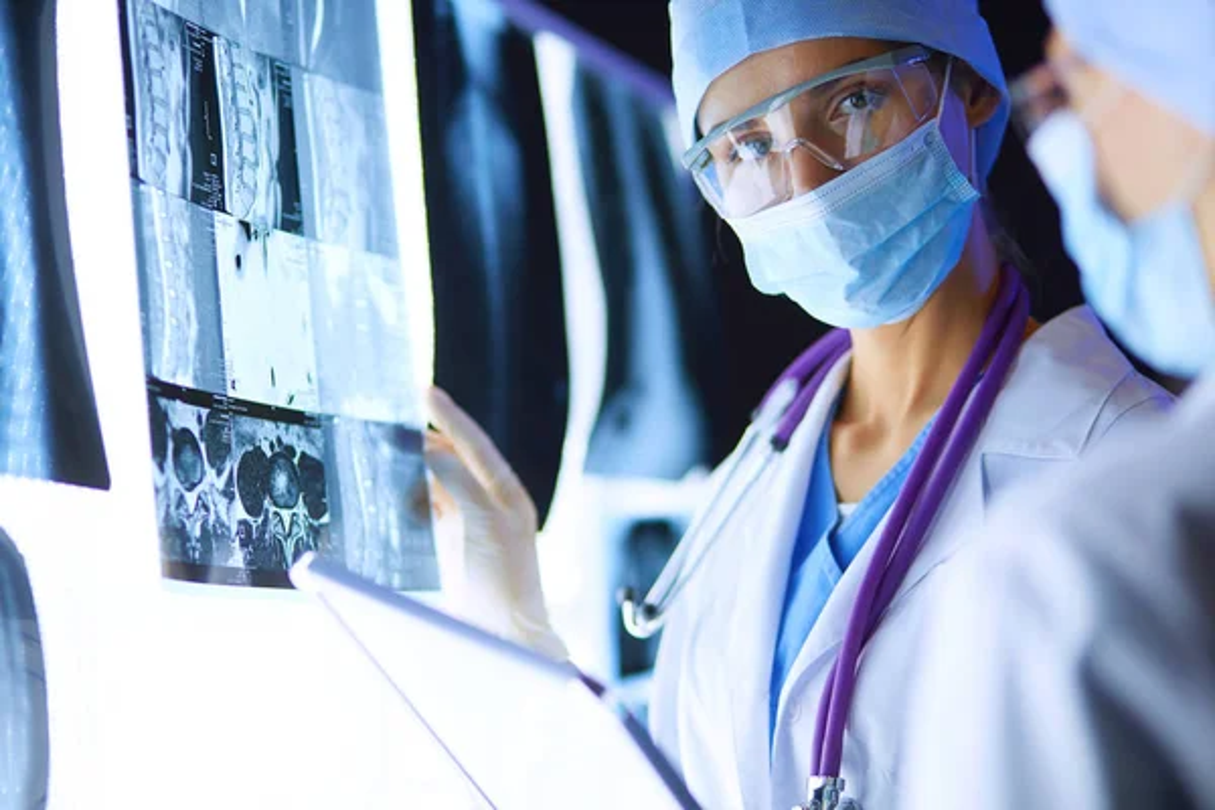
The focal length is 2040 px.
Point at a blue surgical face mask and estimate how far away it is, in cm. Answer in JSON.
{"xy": [867, 235], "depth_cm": 106.4}
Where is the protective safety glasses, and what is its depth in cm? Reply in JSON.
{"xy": [815, 130], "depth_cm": 106.4}
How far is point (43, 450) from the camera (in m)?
0.899
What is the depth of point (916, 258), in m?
1.085
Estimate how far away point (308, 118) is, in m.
1.066
